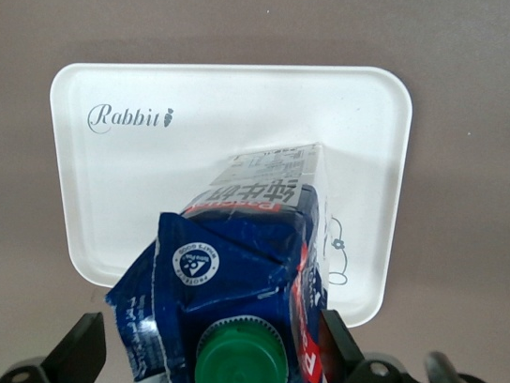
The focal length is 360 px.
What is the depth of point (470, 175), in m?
0.271
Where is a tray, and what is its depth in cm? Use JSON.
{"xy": [122, 184], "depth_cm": 34.7}
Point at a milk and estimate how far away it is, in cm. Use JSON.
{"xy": [242, 240], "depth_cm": 14.1}
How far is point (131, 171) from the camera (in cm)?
34.0
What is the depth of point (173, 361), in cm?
12.4
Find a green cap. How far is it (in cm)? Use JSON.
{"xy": [240, 367], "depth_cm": 12.0}
